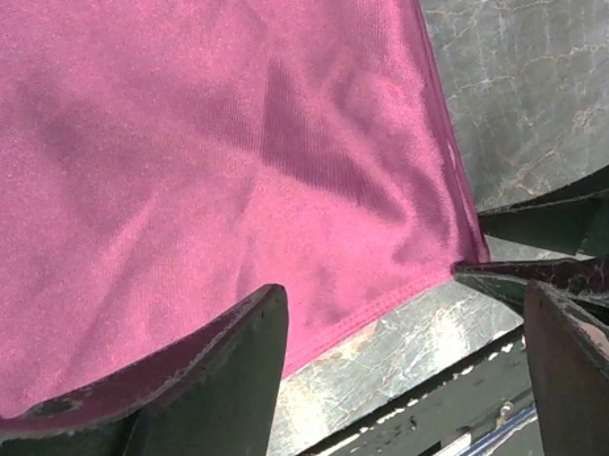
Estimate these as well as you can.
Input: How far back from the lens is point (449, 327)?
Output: 32 cm.
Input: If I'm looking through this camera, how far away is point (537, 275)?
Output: 24 cm.
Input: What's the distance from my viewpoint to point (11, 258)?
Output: 22 cm.
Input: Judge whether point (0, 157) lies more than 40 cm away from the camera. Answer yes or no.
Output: No.
